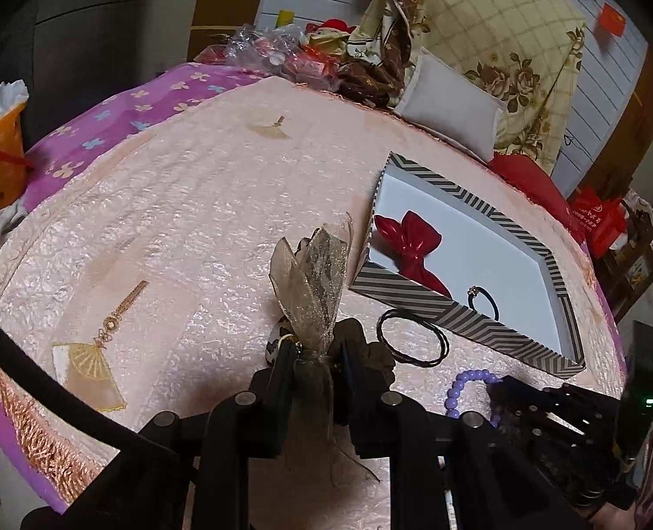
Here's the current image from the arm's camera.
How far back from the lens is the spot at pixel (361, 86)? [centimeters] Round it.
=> 73cm
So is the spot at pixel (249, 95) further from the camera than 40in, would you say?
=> No
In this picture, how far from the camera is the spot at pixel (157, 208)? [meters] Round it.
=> 0.21m
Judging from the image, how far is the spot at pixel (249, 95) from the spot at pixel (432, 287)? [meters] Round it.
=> 0.49m
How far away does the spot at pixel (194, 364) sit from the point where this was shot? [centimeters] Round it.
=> 14cm
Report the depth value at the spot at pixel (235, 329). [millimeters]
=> 167mm
